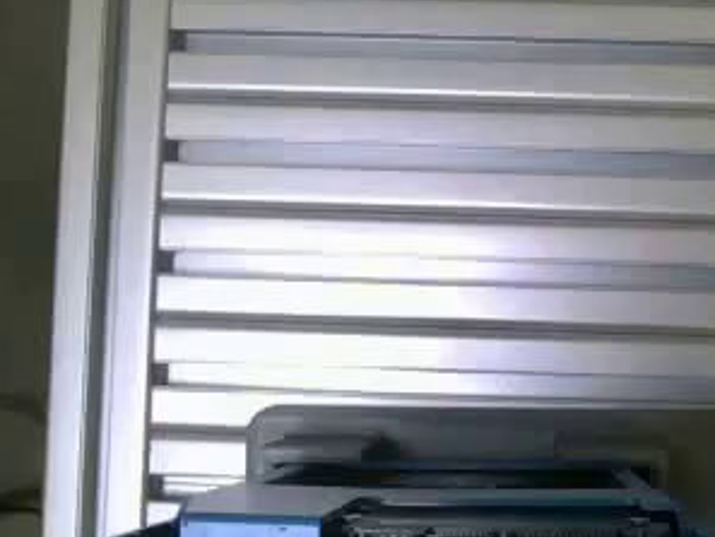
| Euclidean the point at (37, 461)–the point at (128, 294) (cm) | 95 |
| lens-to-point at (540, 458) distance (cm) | 31 |
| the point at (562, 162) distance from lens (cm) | 33 |
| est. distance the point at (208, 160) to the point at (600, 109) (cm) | 14 |
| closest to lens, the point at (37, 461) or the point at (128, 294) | point at (128, 294) |
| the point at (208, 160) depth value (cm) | 35 |
